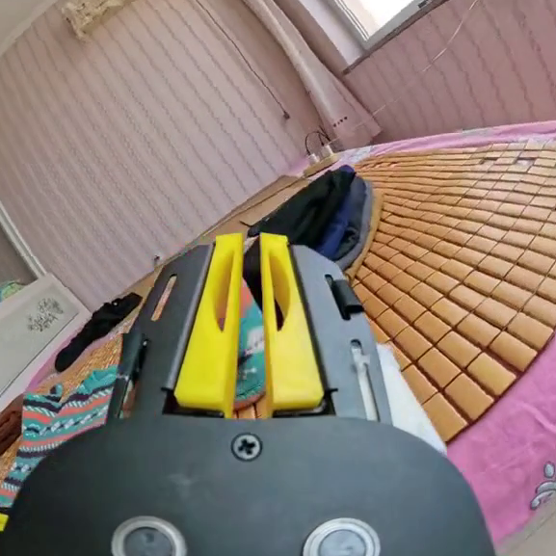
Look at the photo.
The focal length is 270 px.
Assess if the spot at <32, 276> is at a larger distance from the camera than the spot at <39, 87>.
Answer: yes
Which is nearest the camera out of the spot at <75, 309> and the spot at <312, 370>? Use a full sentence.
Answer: Between the spot at <75, 309> and the spot at <312, 370>, the one that comes first in depth is the spot at <312, 370>.
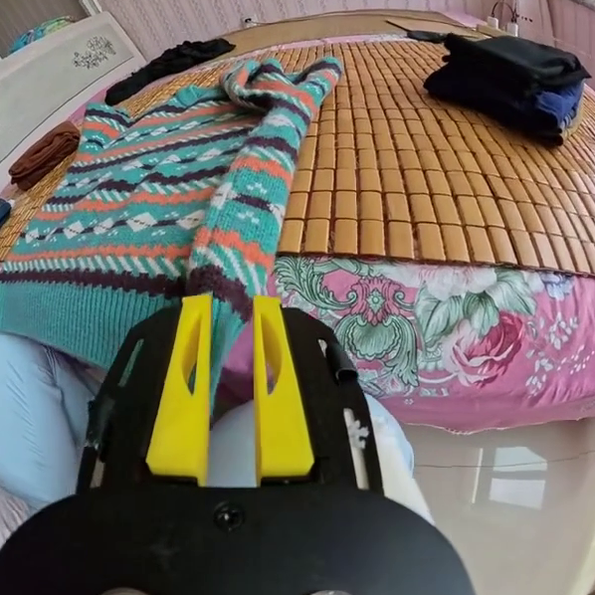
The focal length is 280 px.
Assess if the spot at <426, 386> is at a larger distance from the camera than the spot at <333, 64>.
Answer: no
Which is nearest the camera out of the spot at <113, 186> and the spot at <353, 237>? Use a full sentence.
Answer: Between the spot at <113, 186> and the spot at <353, 237>, the one that comes first in depth is the spot at <353, 237>.
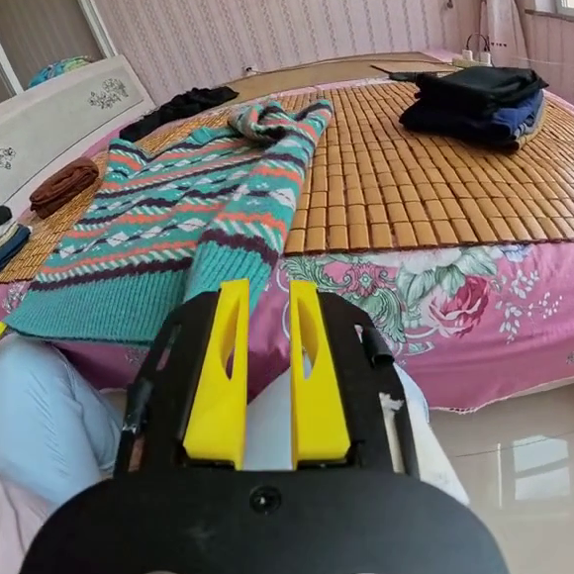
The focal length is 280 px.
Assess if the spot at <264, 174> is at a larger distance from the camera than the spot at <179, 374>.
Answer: yes
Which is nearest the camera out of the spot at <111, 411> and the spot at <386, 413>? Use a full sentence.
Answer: Between the spot at <111, 411> and the spot at <386, 413>, the one that comes first in depth is the spot at <386, 413>.
